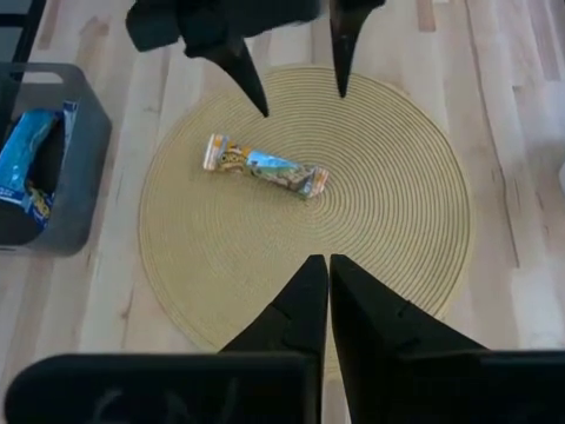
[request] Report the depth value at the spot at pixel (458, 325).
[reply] 14.9 inches
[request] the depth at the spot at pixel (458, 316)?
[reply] 15.0 inches
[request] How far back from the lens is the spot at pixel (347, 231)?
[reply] 16.2 inches
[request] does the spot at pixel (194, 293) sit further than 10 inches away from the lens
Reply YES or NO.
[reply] YES
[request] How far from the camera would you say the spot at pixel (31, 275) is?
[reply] 16.2 inches
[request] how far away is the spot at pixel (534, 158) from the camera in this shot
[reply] 17.1 inches
